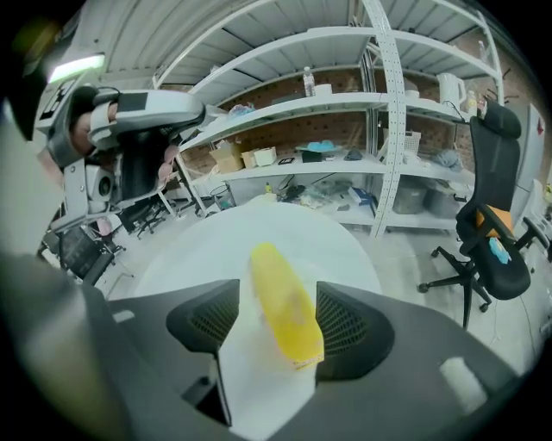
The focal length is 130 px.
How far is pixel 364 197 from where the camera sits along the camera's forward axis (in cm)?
97.5

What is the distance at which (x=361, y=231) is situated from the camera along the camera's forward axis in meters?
1.00

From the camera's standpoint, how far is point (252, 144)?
1.46 metres

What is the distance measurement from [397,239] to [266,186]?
49.53 inches

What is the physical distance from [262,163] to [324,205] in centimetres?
63.8

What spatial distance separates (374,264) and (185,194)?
3422 millimetres

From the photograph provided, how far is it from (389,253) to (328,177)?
91.5cm

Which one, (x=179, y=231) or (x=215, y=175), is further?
(x=179, y=231)

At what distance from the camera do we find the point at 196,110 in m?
0.08

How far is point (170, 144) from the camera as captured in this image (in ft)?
0.31

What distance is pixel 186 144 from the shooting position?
1.04m

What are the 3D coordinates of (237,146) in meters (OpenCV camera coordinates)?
(-0.352, -0.630, 1.038)

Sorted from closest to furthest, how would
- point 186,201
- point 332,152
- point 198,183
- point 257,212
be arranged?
point 257,212 < point 332,152 < point 198,183 < point 186,201

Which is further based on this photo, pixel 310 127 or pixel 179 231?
pixel 179 231

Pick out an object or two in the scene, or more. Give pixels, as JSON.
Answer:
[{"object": "plate", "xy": [260, 392]}, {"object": "corn cob", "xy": [285, 314]}]

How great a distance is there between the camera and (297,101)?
1.937ft

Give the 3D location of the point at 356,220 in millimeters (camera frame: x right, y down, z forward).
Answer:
(607, 16, 907)

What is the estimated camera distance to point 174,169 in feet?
7.22
